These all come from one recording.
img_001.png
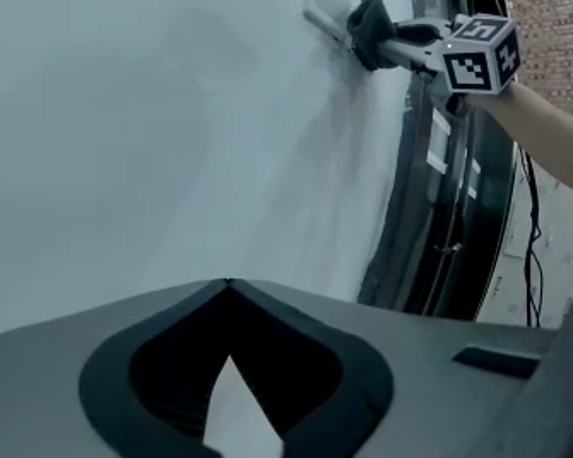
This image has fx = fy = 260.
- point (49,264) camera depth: 19.4 cm
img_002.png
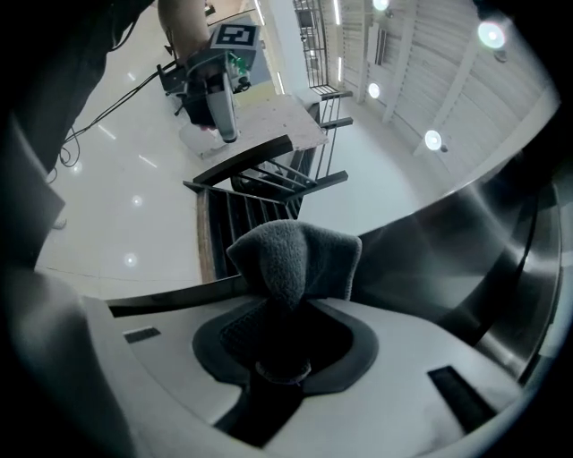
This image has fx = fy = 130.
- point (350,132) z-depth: 381.0 cm
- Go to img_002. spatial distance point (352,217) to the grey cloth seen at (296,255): 344.9 cm
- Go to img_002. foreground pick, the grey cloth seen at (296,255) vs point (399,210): the grey cloth seen at (296,255)
